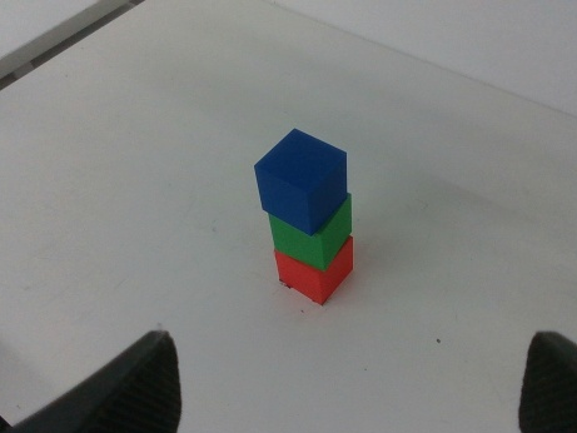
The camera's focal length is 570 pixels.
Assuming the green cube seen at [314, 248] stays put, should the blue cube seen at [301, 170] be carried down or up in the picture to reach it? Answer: down
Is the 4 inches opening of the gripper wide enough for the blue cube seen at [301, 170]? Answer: yep
